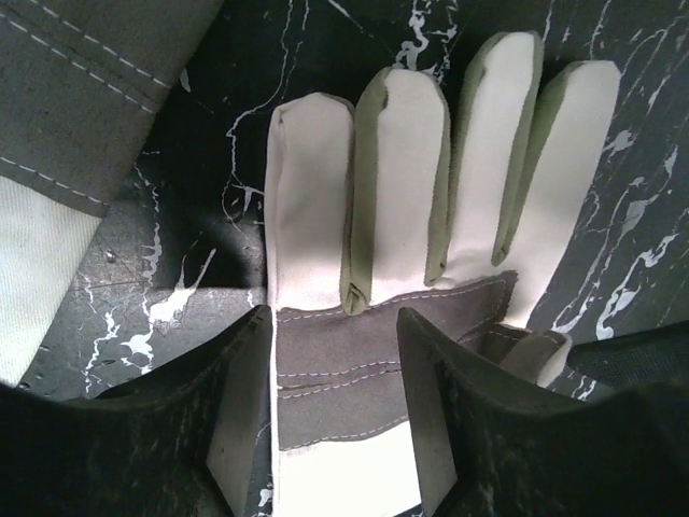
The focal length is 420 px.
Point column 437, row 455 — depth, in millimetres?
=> approx. 87 millimetres
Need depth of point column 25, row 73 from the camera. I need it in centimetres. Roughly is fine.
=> approx. 10 centimetres
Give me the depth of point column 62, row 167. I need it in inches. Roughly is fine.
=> approx. 4 inches
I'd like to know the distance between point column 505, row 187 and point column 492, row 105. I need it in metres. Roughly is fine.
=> approx. 0.04 metres
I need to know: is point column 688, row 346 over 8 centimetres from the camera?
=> yes
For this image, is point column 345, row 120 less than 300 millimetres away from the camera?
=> yes
